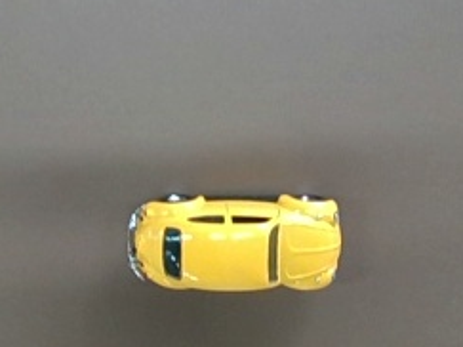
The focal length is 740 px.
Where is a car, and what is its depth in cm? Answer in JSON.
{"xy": [235, 244], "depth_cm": 36.0}
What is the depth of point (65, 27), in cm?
37.7
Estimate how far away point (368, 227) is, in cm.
39.5
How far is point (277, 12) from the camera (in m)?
0.376
